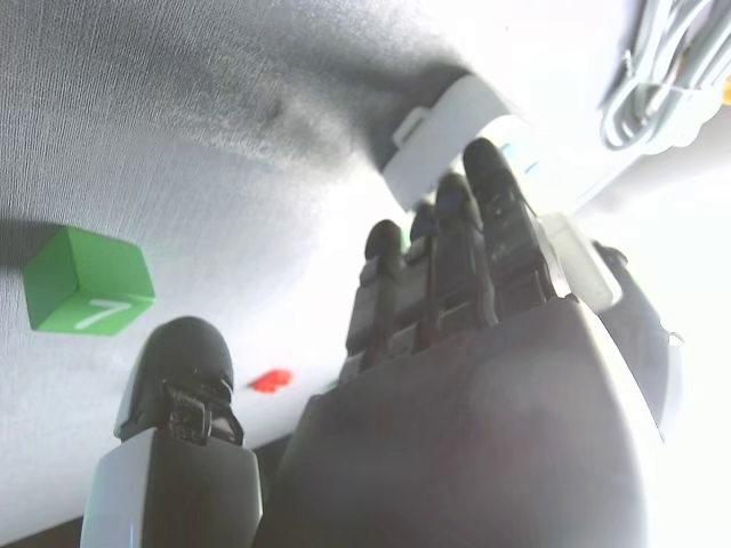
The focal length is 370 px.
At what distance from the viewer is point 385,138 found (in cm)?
17.6

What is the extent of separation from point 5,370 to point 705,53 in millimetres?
392

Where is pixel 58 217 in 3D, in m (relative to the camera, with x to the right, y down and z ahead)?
(-0.114, -0.023, 0.126)

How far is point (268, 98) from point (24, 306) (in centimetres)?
13.4

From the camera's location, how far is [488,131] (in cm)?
16.0

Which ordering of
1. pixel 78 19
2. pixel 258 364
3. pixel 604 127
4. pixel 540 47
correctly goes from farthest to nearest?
pixel 258 364 > pixel 604 127 > pixel 540 47 > pixel 78 19

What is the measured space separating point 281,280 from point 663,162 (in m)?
0.420

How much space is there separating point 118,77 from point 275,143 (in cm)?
5.5

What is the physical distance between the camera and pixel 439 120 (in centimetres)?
16.9

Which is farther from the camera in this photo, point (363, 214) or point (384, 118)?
point (363, 214)

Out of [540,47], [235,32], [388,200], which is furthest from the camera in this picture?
[388,200]

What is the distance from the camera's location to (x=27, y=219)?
121 millimetres

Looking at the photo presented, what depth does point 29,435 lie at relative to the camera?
0.240 metres

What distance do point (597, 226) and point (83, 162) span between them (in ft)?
1.634

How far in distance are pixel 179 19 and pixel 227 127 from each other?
3.6 centimetres

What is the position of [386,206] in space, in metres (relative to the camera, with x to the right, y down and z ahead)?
(0.000, -0.047, 0.223)

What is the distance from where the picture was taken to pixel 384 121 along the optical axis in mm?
167

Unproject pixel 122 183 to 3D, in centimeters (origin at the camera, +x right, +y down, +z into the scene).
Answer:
(-9.2, -3.5, 12.8)

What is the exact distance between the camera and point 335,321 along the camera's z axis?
13.36 inches

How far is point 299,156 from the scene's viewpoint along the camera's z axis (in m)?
0.159

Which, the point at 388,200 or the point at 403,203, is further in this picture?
the point at 388,200

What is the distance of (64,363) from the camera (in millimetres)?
194

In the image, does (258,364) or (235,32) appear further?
(258,364)
